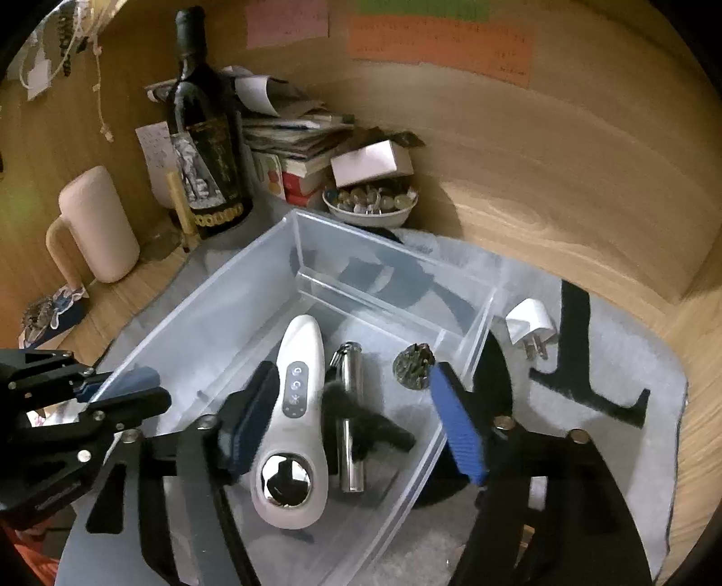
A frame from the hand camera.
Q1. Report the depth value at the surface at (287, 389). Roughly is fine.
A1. 167 mm

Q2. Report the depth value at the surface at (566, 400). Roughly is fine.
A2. 173 mm

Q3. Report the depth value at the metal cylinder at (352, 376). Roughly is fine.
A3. 180 mm

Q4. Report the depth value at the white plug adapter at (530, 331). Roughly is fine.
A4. 192 mm

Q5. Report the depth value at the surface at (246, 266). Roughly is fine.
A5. 184 mm

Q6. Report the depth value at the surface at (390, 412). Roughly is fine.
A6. 178 mm

